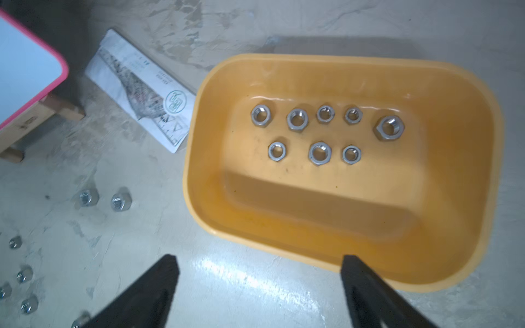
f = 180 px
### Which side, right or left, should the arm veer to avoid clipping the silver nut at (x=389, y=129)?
left

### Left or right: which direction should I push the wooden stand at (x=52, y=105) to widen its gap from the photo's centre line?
left

